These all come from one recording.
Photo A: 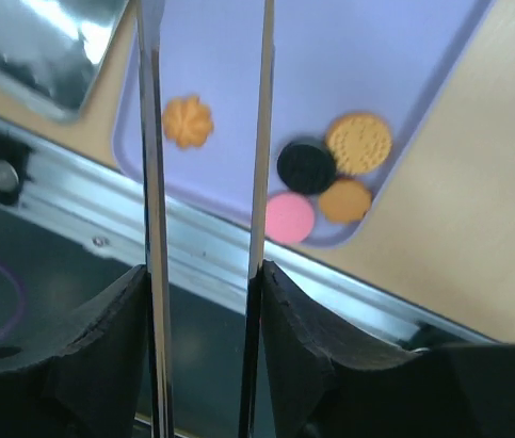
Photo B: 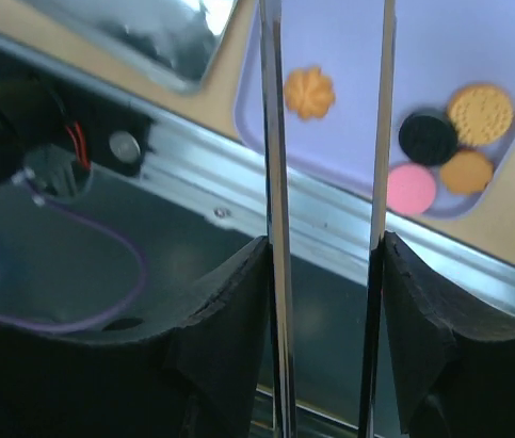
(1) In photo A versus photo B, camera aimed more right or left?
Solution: right
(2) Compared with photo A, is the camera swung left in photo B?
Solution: yes
